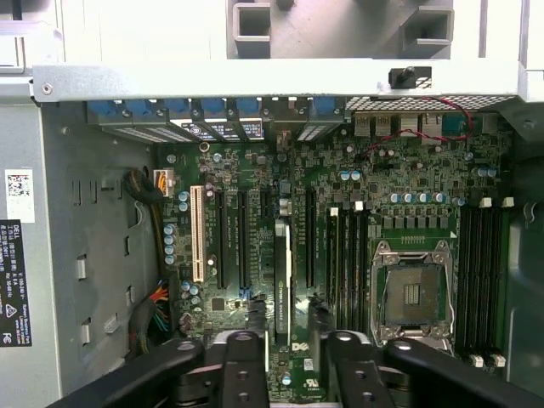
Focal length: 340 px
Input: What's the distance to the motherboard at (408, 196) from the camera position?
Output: 11.8 inches, roughly.
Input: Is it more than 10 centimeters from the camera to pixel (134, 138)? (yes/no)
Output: Yes.
